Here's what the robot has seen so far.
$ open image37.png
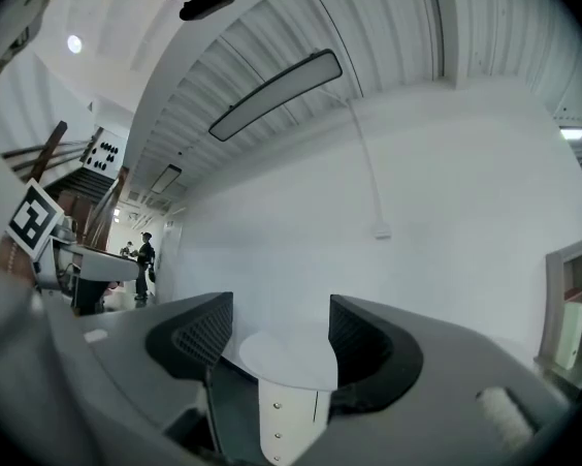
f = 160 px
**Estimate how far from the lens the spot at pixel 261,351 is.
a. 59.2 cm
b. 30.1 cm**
a. 59.2 cm

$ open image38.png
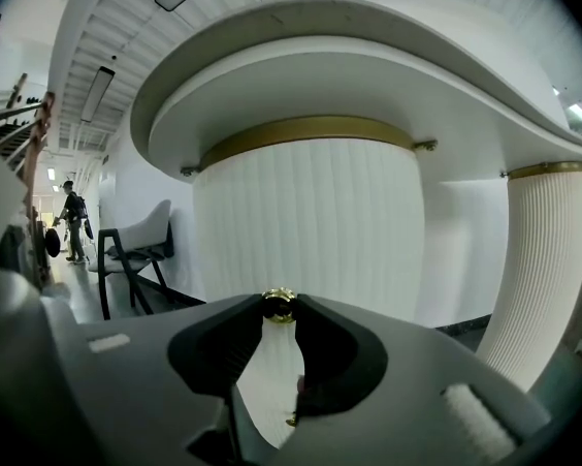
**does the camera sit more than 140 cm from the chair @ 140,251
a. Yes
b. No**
b. No

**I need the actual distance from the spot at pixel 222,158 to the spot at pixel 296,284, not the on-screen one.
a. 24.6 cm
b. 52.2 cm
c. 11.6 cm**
c. 11.6 cm

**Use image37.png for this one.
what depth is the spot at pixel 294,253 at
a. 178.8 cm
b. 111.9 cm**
b. 111.9 cm

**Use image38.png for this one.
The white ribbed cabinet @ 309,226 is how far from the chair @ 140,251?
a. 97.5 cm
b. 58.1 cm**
a. 97.5 cm

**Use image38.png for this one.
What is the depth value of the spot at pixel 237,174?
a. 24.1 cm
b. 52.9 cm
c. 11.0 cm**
c. 11.0 cm

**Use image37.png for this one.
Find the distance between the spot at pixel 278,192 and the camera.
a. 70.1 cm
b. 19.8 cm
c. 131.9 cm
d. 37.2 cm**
c. 131.9 cm

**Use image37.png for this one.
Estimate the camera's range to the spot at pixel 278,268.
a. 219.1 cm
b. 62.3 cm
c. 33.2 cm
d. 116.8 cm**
d. 116.8 cm

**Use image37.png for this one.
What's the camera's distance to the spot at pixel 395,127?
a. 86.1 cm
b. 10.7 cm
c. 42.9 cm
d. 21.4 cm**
a. 86.1 cm

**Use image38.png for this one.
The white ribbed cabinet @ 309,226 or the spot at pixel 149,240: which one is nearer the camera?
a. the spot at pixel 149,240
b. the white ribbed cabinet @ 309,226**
b. the white ribbed cabinet @ 309,226

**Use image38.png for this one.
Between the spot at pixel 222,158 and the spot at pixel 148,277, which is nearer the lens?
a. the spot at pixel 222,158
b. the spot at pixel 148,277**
a. the spot at pixel 222,158

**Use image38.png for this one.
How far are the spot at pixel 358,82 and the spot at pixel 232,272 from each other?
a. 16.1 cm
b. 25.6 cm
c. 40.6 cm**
a. 16.1 cm

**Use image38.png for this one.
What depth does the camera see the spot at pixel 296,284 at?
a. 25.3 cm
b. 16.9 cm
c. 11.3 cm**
c. 11.3 cm

